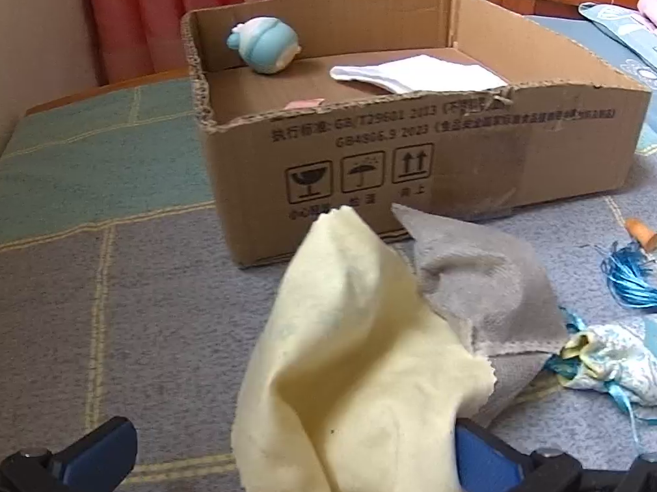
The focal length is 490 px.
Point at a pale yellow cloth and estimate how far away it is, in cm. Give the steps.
Position in the image: (349, 366)
Endpoints: (246, 371), (478, 407)
Size in the image = √((478 - 246)² + (407 - 371)²) = 235 px
Physical size ≈ 7.3 cm
Depth = focal length · physical size / size in the image = 490 · 7.3 / 235 = 15.2 cm
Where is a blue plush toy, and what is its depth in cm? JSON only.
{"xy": [265, 44], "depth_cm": 33.1}
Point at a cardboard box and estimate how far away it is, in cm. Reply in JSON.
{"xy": [427, 158], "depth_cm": 20.6}
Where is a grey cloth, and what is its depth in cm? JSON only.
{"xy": [486, 288], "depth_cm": 17.3}
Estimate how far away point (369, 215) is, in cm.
22.3
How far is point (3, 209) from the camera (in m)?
0.286
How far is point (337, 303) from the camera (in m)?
0.155
